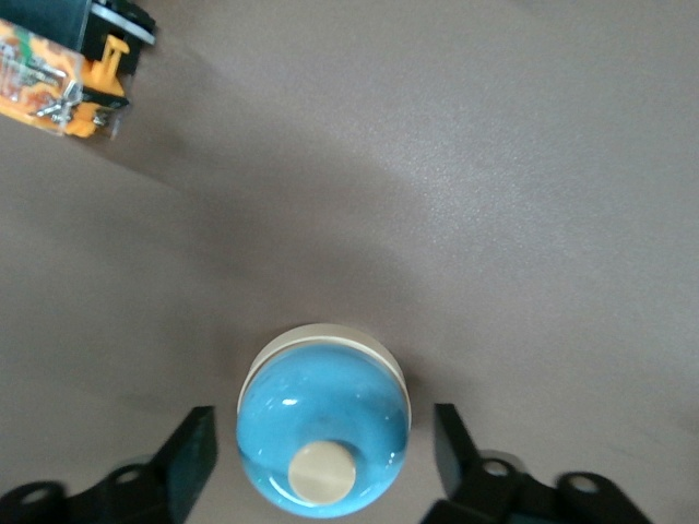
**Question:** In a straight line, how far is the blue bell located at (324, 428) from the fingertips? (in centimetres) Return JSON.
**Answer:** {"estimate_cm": 3.9}

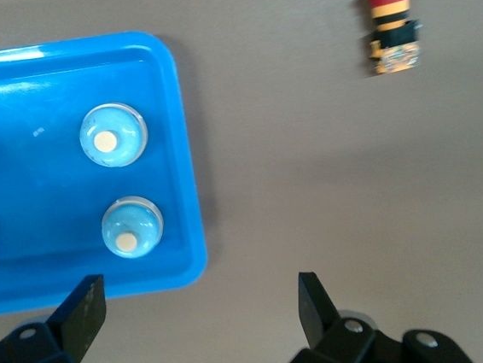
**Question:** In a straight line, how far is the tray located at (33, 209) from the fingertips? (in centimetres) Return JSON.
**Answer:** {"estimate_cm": 27.2}

